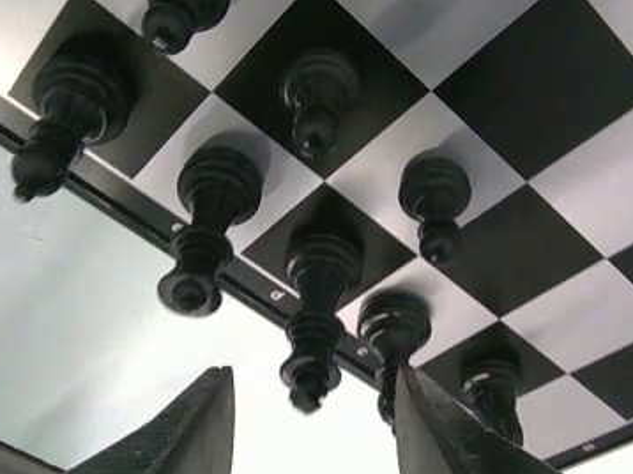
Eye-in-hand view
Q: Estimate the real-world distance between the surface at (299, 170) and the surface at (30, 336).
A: Approx. 0.127m.
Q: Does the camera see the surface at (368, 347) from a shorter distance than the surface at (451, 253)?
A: No.
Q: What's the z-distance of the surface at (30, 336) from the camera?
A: Approx. 0.230m.
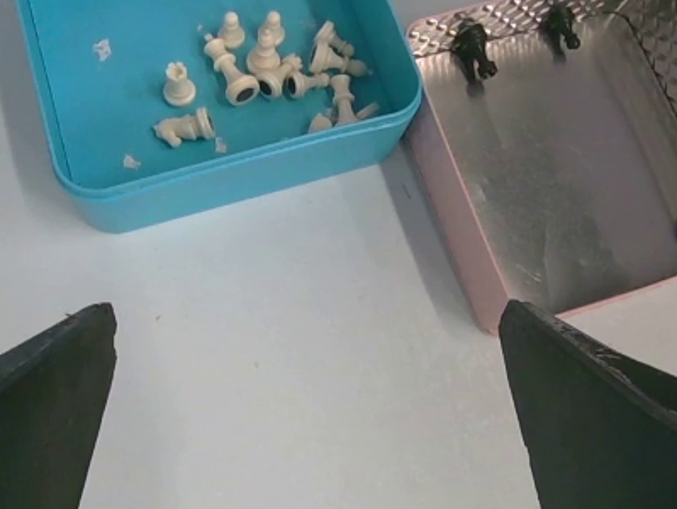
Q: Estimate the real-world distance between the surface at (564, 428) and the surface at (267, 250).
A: Approx. 0.255m.
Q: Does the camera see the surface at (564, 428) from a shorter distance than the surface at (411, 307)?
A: Yes.
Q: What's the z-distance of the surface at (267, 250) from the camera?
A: Approx. 0.354m.
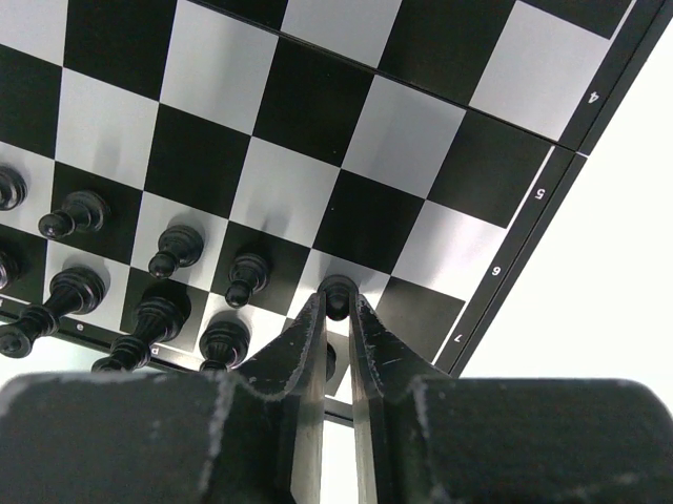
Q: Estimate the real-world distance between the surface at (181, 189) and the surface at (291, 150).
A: Approx. 0.041m.
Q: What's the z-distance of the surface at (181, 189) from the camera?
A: Approx. 0.142m.
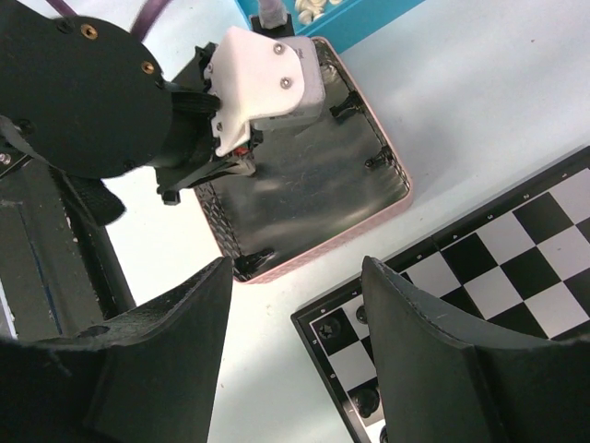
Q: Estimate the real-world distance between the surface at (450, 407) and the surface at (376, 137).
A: Approx. 0.299m.
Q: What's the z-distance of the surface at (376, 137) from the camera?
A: Approx. 0.337m.
